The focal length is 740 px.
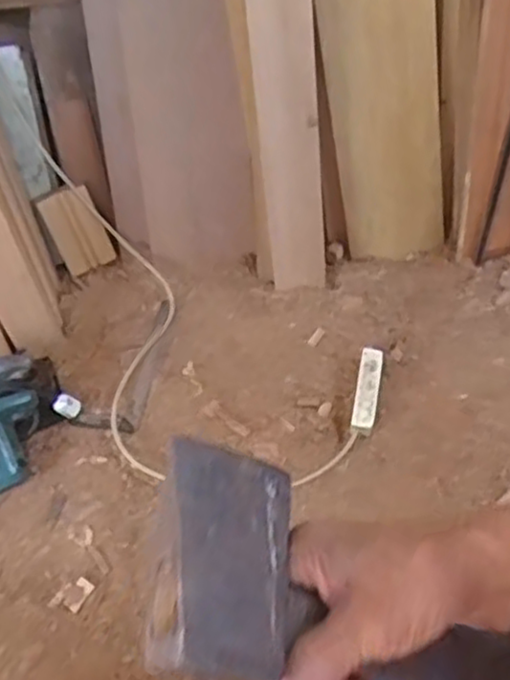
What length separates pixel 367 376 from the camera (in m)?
1.35

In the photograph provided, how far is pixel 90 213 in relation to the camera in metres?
1.55

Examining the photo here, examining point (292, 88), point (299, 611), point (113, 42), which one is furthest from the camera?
point (113, 42)

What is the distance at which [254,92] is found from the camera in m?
1.25

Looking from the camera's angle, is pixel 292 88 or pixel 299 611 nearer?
pixel 299 611

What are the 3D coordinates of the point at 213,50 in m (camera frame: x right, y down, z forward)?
(-0.071, -0.499, 1.273)

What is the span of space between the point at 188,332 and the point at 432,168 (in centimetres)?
57.1

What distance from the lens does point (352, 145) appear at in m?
1.34

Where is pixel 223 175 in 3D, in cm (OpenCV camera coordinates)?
(-6.0, -31.5, 141.9)

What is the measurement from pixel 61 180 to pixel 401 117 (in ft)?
2.27

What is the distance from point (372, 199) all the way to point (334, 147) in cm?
14.4

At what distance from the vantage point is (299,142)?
4.231 feet

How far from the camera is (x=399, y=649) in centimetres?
35.8

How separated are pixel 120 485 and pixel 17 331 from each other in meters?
0.35

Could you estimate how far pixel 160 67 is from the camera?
1.33 metres

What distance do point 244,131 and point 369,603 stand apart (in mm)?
1091

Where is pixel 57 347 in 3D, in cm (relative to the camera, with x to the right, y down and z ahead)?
(-38.6, 1.5, 148.4)

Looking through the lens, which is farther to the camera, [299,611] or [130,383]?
[130,383]

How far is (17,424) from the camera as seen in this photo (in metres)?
1.33

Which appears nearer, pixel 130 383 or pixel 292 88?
pixel 292 88

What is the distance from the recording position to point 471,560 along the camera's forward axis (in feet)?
1.19

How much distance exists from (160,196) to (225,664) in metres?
1.26

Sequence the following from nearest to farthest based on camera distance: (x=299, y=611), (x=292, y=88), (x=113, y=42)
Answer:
(x=299, y=611) < (x=292, y=88) < (x=113, y=42)
